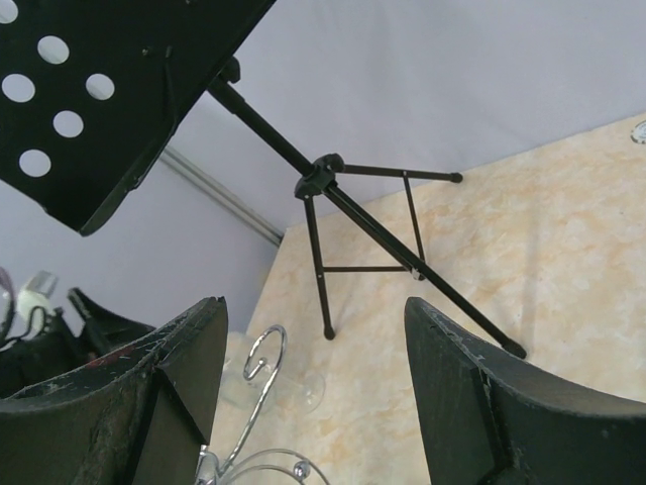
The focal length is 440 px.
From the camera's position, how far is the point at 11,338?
1.568ft

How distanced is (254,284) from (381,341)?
18.97 inches

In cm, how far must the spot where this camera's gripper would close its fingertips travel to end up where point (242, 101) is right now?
38.1

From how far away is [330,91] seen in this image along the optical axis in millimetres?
726

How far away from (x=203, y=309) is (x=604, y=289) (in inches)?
20.25

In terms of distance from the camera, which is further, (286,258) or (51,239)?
(286,258)

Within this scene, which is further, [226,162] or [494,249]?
[226,162]

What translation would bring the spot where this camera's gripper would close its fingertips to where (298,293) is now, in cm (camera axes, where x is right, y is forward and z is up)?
(-4.9, 77.1, -8.6)

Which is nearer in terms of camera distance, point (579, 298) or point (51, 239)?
point (579, 298)

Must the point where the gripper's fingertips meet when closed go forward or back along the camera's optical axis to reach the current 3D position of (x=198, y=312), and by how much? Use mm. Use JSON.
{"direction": "back", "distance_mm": 26}

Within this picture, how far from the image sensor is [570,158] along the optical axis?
63.0cm

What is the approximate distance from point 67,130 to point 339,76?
0.441 meters

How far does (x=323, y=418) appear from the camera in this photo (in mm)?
676

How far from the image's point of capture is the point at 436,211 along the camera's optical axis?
76.5 centimetres

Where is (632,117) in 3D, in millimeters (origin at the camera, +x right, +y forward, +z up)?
(428, 596, 172)

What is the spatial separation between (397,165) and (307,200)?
1.016ft

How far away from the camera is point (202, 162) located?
0.998m

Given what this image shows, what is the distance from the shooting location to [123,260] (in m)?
0.877

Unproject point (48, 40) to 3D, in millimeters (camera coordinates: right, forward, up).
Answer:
(-228, 360, 167)

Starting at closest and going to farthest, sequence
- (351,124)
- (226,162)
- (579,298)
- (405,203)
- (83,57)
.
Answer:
1. (83,57)
2. (579,298)
3. (351,124)
4. (405,203)
5. (226,162)

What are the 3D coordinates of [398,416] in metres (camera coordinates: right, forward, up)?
(0.102, 0.588, -0.236)

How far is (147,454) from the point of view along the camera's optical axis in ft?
0.265

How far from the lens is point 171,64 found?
396 millimetres

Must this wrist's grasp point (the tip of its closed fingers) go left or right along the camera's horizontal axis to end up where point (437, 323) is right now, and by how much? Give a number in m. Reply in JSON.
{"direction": "right", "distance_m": 0.033}

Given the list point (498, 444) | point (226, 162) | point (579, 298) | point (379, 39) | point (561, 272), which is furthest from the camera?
point (226, 162)

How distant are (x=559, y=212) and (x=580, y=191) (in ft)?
0.130

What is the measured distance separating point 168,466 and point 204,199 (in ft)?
3.235
